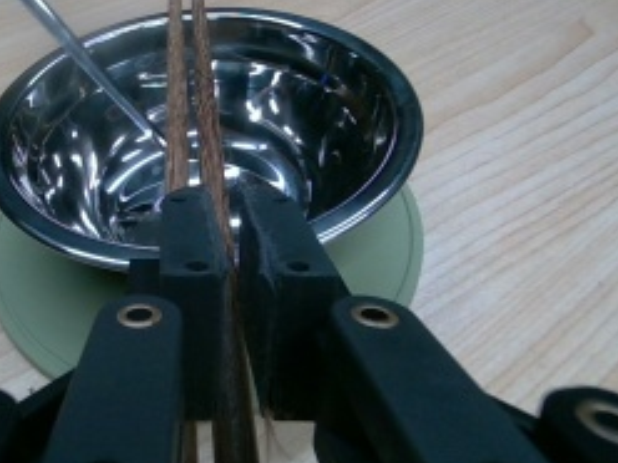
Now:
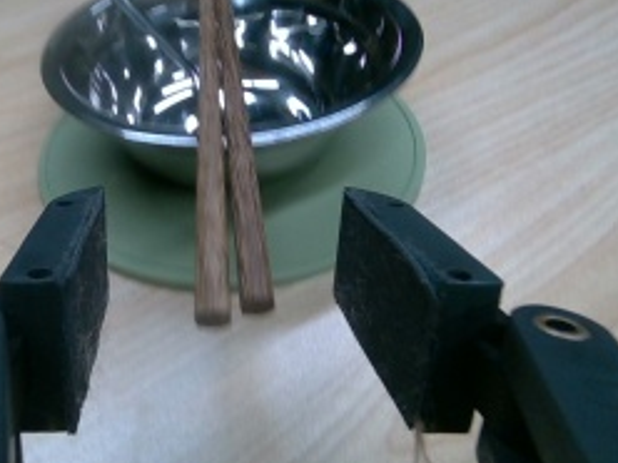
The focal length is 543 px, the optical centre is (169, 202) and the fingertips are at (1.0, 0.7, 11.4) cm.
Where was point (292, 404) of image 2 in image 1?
out of view
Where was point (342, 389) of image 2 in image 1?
out of view
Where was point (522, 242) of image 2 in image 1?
[535, 358]
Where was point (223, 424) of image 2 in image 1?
out of view
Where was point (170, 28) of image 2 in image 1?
[135, 86]
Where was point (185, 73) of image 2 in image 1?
[152, 139]
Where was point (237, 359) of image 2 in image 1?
out of view
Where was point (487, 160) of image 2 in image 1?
[491, 245]
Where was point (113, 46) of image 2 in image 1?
[67, 112]
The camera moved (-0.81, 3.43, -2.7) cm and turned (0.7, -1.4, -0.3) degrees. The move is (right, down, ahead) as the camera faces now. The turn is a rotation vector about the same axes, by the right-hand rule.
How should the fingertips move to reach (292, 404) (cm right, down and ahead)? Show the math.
In image 1: out of view, so can't triangulate
Estimated depth ~ 15.0 cm
Right of the camera = (x - centre x) * depth / focal length = (292 - 169) * 15.0 / 543 = 3.4 cm
Down from the camera = (y - centre y) * depth / focal length = (404 - 202) * 15.0 / 543 = 5.6 cm
From the fingertips = (right, down, depth) - fingertips = (3.4, 5.6, 15.0) - (1.0, 0.7, 11.4) = (2.4, 4.9, 3.6) cm
Between the fingers? no
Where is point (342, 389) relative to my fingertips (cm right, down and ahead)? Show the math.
In image 1: out of view, so can't triangulate
Estimated depth ~ 15.2 cm
Right of the camera = (x - centre x) * depth / focal length = (342 - 169) * 15.2 / 543 = 4.8 cm
Down from the camera = (y - centre y) * depth / focal length = (389 - 202) * 15.2 / 543 = 5.2 cm
From the fingertips = (right, down, depth) - fingertips = (4.8, 5.2, 15.2) - (1.0, 0.7, 11.4) = (3.8, 4.5, 3.8) cm
Between the fingers? no
